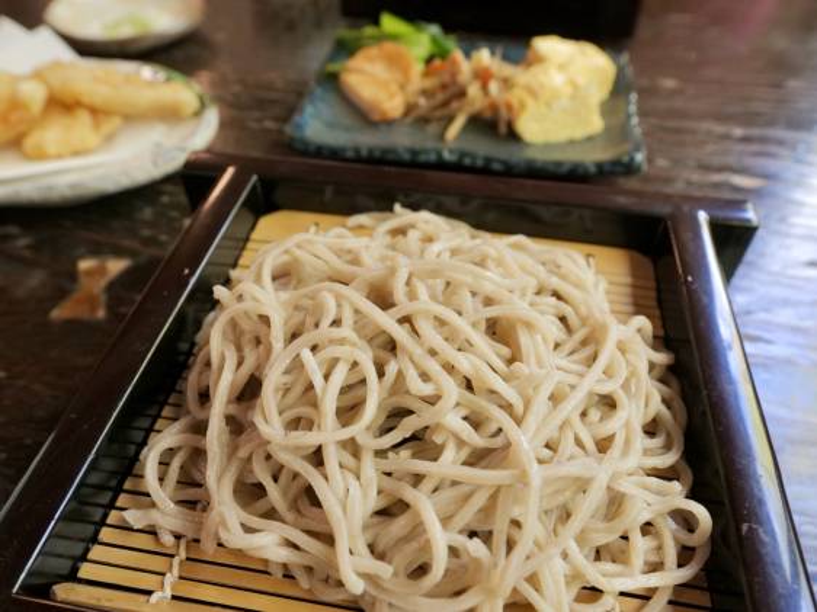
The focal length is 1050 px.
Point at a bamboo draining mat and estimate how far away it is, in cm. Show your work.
Pixel: (239, 572)
Edge pixels: (64, 601), (652, 304)
Size in pixels = sqrt((652 - 64)^2 + (601 - 304)^2) = 659 px
Real size: about 20.6 cm
Depth = focal length * real size / size in pixels = 1050 * 20.6 / 659 = 32.8 cm
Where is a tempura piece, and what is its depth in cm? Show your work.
Pixel: (118, 90)
Edge pixels: (37, 74), (199, 106)
Size in pixels = sqrt((199 - 37)^2 + (106 - 74)^2) = 165 px
Real size: about 8.0 cm
Depth = focal length * real size / size in pixels = 1050 * 8.0 / 165 = 50.9 cm
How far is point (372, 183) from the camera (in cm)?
42.9
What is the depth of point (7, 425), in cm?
39.9
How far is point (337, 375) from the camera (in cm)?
34.2
